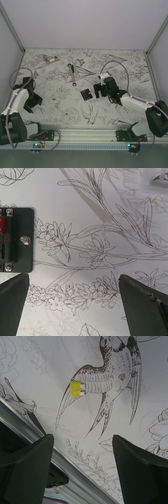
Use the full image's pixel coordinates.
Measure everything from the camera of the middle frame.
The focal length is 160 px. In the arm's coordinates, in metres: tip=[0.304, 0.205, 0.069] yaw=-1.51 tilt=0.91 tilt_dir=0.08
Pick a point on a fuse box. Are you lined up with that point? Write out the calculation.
Fuse box: pixel (7, 239)
Going straight down, the gripper lands at: (73, 273)
Gap right in the image ≈ -0.080 m
Gap up in the image ≈ 0.043 m
Image right, in the arm's axes = (cos(yaw), sin(yaw)) = (cos(-1.51), sin(-1.51)) = (0.061, -0.998)
Image up, in the arm's axes = (-sin(yaw), cos(yaw)) = (0.998, 0.061)
Move = gap right × image right + gap up × image up = -0.080 × (0.061, -0.998) + 0.043 × (0.998, 0.061) = (0.038, 0.082) m
Target = tip + move = (0.304, 0.205) + (0.038, 0.082) = (0.342, 0.287) m
Length of the move = √(0.038² + 0.082²) = 0.090 m
Lined up (within 0.02 m)? 0.090 ≥ 0.02, so no
